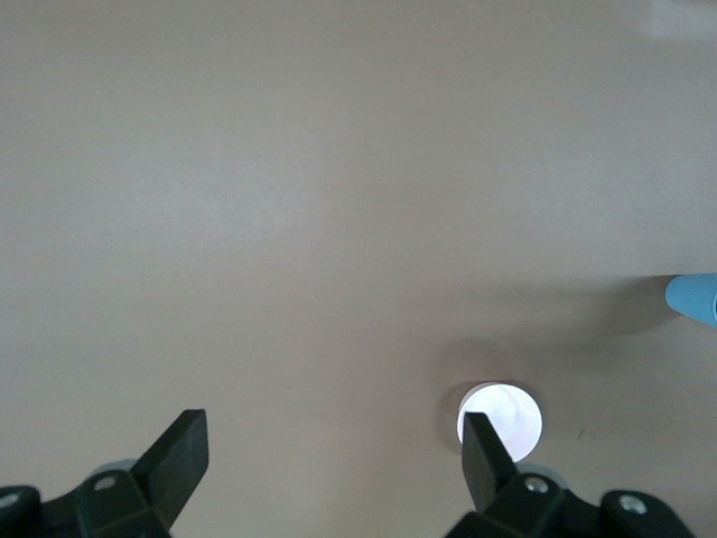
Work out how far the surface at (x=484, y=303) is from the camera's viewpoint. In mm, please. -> 632mm.
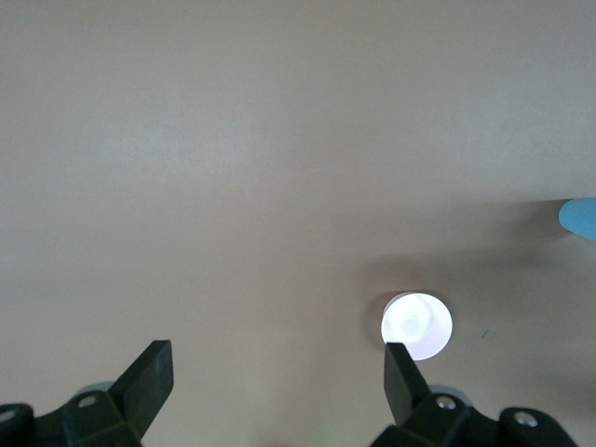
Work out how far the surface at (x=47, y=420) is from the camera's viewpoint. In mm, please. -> 105mm.
